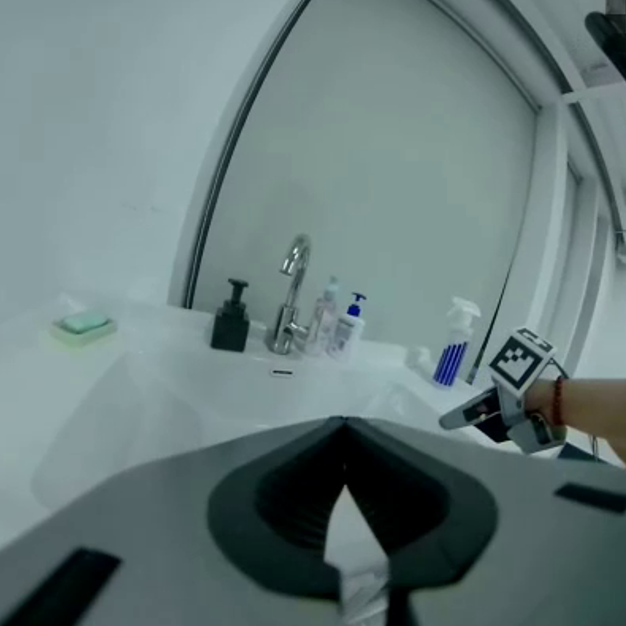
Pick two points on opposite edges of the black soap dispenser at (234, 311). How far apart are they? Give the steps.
Physical size ~ 13.8 cm
Edges: (227, 349), (240, 280)
Size in pixels = sqrt((240 - 227)**2 + (349 - 280)**2) = 70 px
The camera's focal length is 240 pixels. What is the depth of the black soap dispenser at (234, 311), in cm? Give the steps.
Distance from the camera = focal length * physical size / size in pixels = 240 * 13.8 / 70 = 47.3 cm
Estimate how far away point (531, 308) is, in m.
1.188
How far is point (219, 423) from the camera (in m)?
0.409
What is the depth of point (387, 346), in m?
0.716
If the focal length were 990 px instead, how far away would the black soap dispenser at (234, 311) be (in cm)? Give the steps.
Distance from the camera = focal length * physical size / size in pixels = 990 * 13.8 / 70 = 195.2 cm
